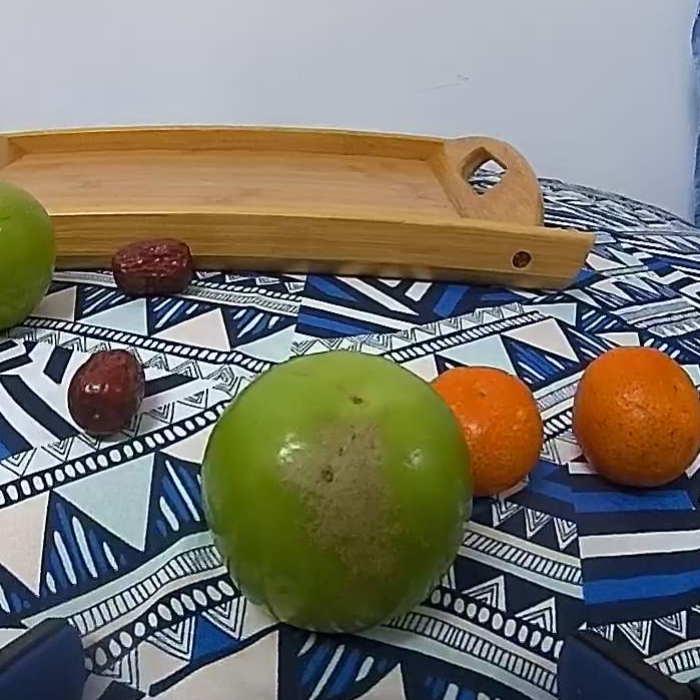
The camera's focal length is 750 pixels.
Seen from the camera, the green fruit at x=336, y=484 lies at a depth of 131mm.
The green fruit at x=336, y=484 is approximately 52mm in width.
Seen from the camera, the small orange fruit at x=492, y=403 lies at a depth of 179mm.
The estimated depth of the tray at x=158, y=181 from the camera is 407mm.
